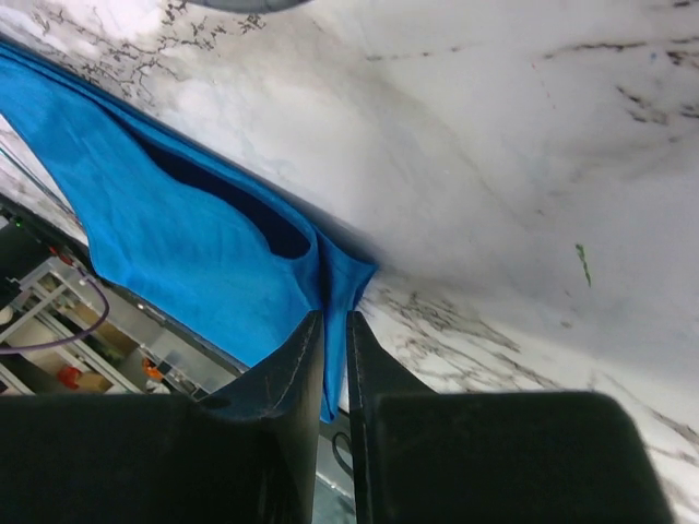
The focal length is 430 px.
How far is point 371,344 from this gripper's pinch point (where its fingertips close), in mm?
41

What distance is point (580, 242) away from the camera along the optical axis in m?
0.09

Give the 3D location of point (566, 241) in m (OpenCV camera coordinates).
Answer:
(0.048, -0.005, 0.096)

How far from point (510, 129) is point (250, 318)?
8.39 inches

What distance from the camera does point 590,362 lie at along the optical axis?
0.12 metres

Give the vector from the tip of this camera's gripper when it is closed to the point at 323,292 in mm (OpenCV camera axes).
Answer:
(-5, -9, 23)

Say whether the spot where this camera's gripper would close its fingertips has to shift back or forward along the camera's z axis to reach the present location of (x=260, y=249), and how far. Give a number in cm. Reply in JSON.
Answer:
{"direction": "forward", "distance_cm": 3.6}

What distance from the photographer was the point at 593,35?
6.5cm

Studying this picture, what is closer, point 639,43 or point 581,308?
point 639,43

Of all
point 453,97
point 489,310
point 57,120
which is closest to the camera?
point 453,97

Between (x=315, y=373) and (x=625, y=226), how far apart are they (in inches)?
3.25

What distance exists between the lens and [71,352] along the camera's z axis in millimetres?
2452

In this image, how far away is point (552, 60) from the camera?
0.07 meters

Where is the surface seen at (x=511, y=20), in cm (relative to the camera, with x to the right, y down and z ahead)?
(2.6, -4.0, 7.0)

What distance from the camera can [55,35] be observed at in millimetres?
161

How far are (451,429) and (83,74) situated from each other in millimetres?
201

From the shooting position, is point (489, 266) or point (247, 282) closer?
point (489, 266)

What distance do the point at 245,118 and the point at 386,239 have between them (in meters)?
0.06

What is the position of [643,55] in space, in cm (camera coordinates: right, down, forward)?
(4.3, -3.1, 6.3)

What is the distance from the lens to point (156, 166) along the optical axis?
183 mm

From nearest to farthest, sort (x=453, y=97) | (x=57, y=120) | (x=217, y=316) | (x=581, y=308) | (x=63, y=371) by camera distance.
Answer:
1. (x=453, y=97)
2. (x=581, y=308)
3. (x=57, y=120)
4. (x=217, y=316)
5. (x=63, y=371)

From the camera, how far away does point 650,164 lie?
7.4 cm

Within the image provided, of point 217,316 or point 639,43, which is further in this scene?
point 217,316

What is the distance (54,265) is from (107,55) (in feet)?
1.82

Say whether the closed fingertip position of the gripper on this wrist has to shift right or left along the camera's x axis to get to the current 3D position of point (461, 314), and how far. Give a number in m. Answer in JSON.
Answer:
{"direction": "right", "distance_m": 0.042}

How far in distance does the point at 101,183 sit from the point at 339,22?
0.732ft

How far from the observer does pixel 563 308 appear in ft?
0.37
